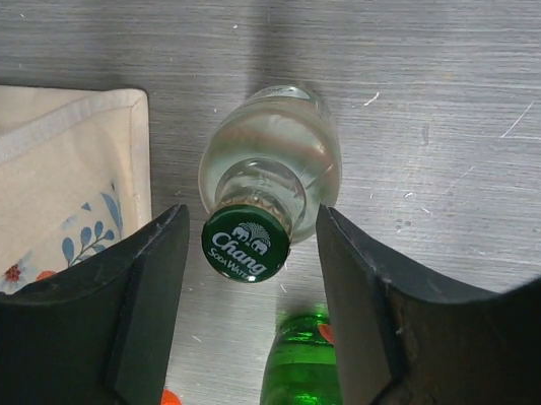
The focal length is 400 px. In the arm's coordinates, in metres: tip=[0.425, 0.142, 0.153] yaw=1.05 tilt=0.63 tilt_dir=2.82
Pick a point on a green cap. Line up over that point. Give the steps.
Green cap: pixel (246, 244)
Where the gripper would land: (251, 213)
Error right in the picture ≈ 0.003 m
Error up in the picture ≈ 0.002 m
Picture right, in the arm's axes = (cos(yaw), sin(yaw)) = (cos(1.05), sin(1.05)) = (0.498, 0.867)
Picture up, in the arm's axes = (-sin(yaw), cos(yaw)) = (-0.867, 0.498)
Move = error right × picture right + error up × picture up = 0.003 × (0.498, 0.867) + 0.002 × (-0.867, 0.498) = (0.000, 0.004) m
Target = tip + move = (0.425, 0.142) + (0.000, 0.004) = (0.425, 0.146) m
Length of the move = √(0.000² + 0.004²) = 0.004 m
Already lined up (within 0.02 m)? 0.004 < 0.02, so yes
